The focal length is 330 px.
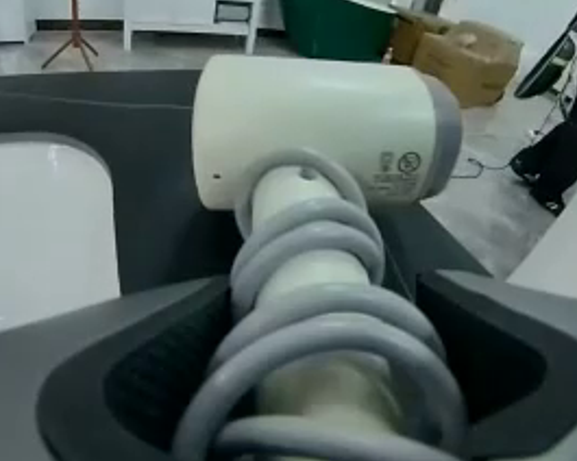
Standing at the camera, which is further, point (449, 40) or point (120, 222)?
point (449, 40)

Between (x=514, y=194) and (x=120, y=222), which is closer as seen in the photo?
(x=120, y=222)

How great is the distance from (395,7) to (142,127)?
11.932 ft

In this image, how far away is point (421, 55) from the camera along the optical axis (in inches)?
94.75

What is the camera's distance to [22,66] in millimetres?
1627

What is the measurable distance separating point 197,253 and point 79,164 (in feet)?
0.389

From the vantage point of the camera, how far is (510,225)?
4.850ft

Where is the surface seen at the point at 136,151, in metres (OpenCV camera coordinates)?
(-0.109, -0.051, 0.220)

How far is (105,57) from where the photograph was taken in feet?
6.197

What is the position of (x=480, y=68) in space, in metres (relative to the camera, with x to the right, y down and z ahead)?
(1.576, -1.246, 2.162)

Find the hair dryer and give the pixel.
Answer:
[323,133]

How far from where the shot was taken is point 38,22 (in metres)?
1.952

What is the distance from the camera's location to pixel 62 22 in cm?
203.2

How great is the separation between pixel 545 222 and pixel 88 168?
2023mm

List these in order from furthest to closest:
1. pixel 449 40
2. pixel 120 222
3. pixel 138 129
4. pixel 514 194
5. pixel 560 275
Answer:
pixel 449 40 → pixel 514 194 → pixel 560 275 → pixel 138 129 → pixel 120 222

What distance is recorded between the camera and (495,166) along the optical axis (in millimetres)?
1845

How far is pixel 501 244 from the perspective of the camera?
1.380 metres

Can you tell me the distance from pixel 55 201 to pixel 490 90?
3.251 meters
